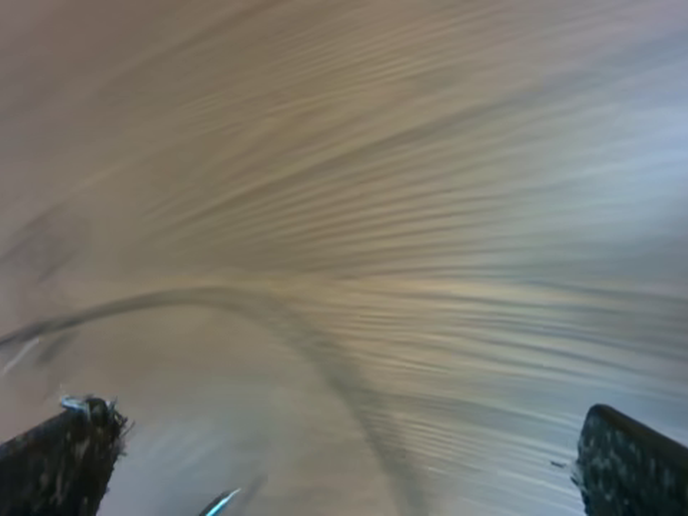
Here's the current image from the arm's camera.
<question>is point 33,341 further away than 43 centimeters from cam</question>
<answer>yes</answer>
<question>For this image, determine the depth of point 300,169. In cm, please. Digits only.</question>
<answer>33.2</answer>
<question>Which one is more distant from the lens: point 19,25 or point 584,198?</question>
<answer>point 19,25</answer>
